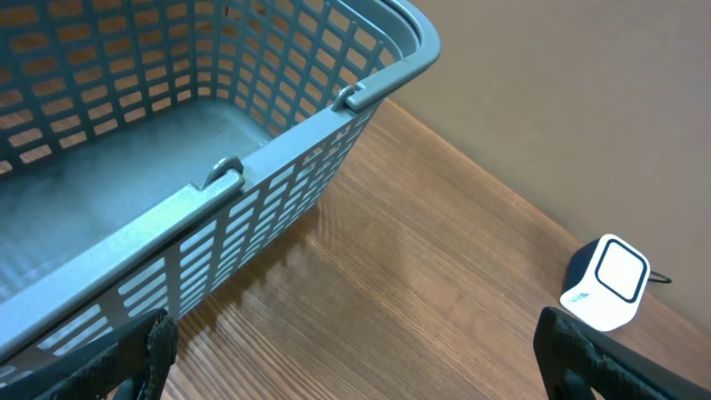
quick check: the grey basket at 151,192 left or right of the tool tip left
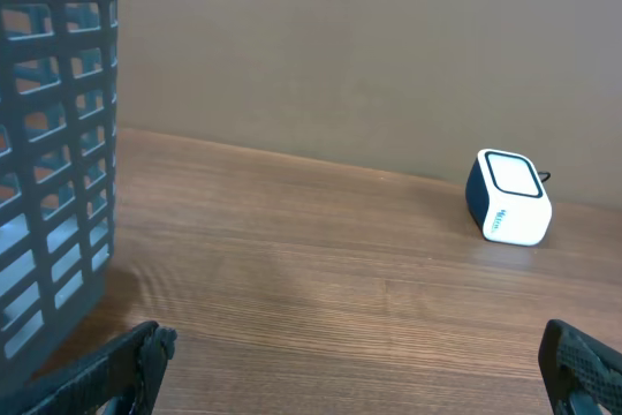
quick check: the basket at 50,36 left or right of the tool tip left
